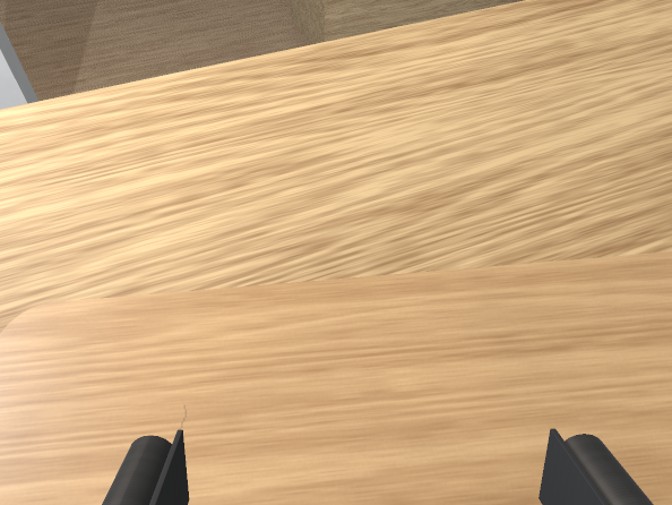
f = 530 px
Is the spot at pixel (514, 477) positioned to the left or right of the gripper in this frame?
To bring the tool in line with the spot at pixel (514, 477), nudge it right.
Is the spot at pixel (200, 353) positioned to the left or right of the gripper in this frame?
To bring the tool in line with the spot at pixel (200, 353), nudge it left.
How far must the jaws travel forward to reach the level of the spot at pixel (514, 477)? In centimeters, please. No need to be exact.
The approach depth from the fingertips to the spot at pixel (514, 477) is about 2 centimeters.
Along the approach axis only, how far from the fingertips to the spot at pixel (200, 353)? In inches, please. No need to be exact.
The forward distance from the fingertips along the gripper's pointing direction to the spot at pixel (200, 353) is 2 inches.
